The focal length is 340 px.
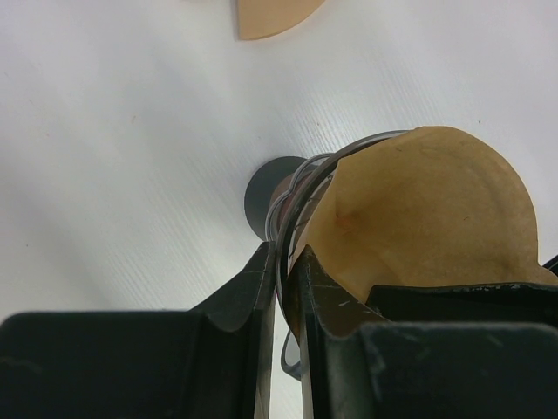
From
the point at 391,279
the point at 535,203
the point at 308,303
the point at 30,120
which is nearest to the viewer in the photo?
the point at 308,303

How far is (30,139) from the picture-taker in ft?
0.922

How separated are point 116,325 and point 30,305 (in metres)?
0.345

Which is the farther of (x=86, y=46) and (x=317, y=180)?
(x=86, y=46)

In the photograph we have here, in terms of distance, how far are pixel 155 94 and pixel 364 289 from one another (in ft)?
0.800

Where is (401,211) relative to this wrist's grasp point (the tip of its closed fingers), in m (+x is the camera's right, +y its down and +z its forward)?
(0.057, -0.018, 0.017)

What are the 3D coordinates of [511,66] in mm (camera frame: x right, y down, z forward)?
(258, -162, 381)

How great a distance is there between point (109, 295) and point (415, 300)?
271mm

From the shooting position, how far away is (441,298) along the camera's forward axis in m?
0.159

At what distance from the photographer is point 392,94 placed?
0.352m

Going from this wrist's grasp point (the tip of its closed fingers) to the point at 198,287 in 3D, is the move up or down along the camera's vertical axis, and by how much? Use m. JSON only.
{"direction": "down", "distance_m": 0.056}

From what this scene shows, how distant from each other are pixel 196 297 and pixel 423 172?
0.841 ft

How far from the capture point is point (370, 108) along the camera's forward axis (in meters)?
0.348

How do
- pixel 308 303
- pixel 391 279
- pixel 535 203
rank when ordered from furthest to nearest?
pixel 535 203 > pixel 391 279 > pixel 308 303

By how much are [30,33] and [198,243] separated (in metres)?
0.220

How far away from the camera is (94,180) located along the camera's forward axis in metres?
0.297

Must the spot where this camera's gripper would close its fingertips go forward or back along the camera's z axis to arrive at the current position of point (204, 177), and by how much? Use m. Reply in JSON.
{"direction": "forward", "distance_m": 0.169}

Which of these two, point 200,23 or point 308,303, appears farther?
point 200,23

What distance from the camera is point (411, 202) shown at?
6.35 inches

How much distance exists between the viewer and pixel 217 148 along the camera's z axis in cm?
31.8

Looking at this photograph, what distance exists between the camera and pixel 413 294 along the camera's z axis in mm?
165

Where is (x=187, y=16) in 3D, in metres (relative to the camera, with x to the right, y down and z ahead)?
(-0.085, -0.170, 0.296)

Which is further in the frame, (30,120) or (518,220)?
(30,120)

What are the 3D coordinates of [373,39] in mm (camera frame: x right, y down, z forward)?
(90, -170, 339)

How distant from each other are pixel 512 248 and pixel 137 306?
30.3 cm

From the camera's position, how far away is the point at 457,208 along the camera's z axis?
0.153 metres

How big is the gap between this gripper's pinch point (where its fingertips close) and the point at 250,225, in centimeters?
18.7
